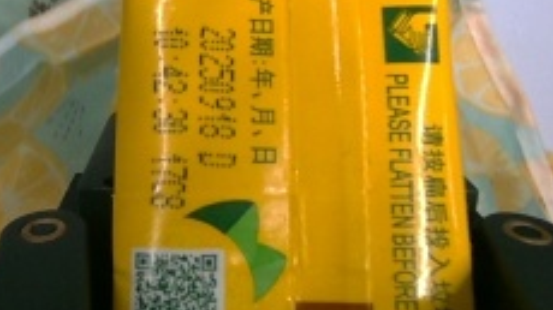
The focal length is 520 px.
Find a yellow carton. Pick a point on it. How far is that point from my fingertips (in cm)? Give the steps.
Where the fingertips would meet: pixel (251, 145), depth ~ 11.4 cm
Yellow carton: pixel (292, 183), depth ~ 7.0 cm
Ahead = object depth - fingertip depth = 7.0 - 11.4 = -4.4 cm
Right of the fingertips ~ 0.2 cm
Down from the fingertips ~ 0.2 cm
Total distance = sqrt(ahead**2 + right**2 + down**2) = sqrt((-4.4)**2 + 0.2**2 + 0.2**2) = 4.4 cm
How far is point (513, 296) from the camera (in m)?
0.061
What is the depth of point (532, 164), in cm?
18.6
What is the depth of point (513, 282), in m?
0.063
